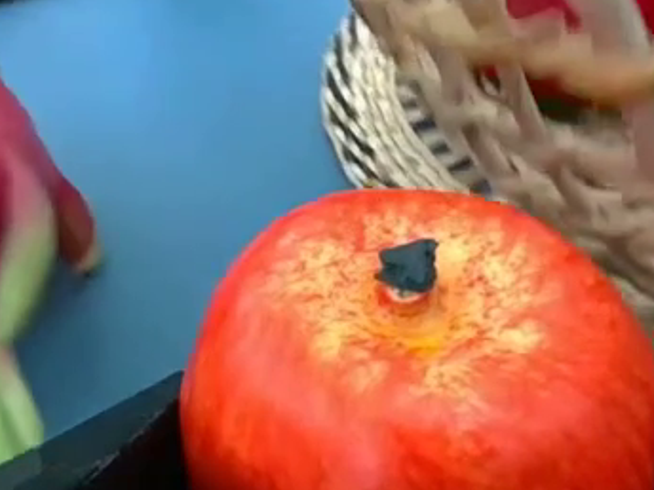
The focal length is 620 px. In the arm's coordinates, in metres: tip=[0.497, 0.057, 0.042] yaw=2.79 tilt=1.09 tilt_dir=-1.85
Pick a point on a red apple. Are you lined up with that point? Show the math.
Red apple: at (426, 399)
Going straight down, the gripper lands at: (409, 391)
Gap right in the picture ≈ 0.003 m
Gap up in the picture ≈ -0.019 m
Picture right, in the arm's axes = (cos(yaw), sin(yaw)) = (cos(2.79), sin(2.79)) = (-0.939, 0.344)
Picture up, in the arm's axes = (-sin(yaw), cos(yaw)) = (-0.344, -0.939)
Move = gap right × picture right + gap up × picture up = 0.003 × (-0.939, 0.344) + (-0.019) × (-0.344, -0.939) = (0.004, 0.019) m
Goal = tip + move = (0.497, 0.057) + (0.004, 0.019) = (0.501, 0.076) m
Distance to move = √(0.004² + 0.019²) = 0.019 m
Lined up (within 0.02 m)? 0.019 < 0.02, so yes
